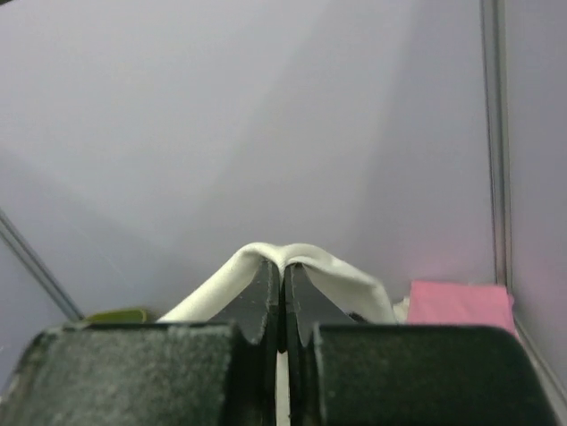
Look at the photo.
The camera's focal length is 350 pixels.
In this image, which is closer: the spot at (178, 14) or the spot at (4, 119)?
The spot at (178, 14)

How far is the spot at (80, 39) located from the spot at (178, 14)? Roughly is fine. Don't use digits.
Two hundred six millimetres

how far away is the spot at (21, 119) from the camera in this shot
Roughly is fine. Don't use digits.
Seven hundred sixty-eight millimetres

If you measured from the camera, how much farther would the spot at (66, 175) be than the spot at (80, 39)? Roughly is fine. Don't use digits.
One hundred sixty-one millimetres

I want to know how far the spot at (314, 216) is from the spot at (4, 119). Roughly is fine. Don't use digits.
Seven hundred twenty-three millimetres

